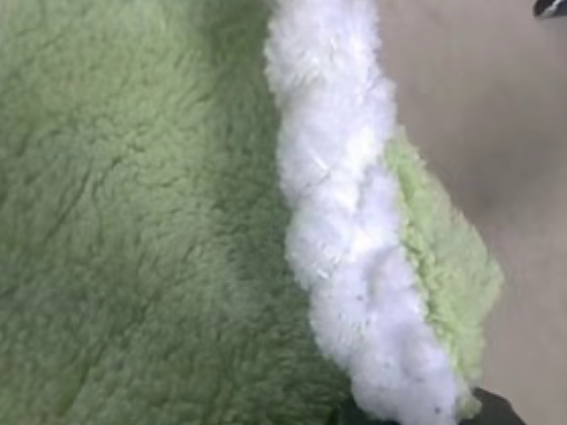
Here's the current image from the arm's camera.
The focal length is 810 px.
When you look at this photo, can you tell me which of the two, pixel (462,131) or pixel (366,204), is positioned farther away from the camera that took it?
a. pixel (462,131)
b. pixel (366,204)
a.
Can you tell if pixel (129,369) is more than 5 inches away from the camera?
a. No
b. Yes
a.
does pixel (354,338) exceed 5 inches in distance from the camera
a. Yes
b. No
b.
